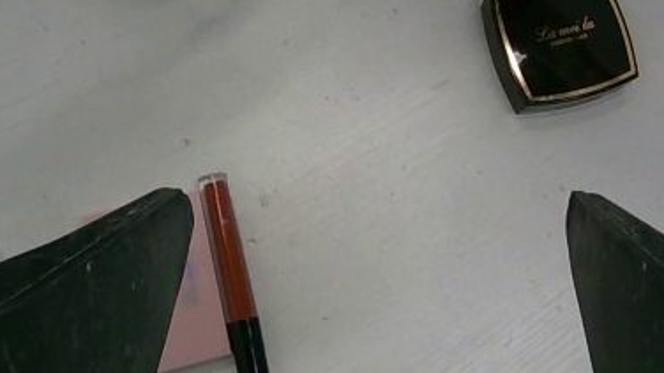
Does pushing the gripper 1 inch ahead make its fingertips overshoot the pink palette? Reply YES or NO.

NO.

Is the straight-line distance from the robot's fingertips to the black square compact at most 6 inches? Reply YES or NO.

NO.

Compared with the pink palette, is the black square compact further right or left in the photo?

Right.

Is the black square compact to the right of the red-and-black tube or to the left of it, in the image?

Right.

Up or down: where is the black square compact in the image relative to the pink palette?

Up.

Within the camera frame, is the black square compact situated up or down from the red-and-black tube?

Up.

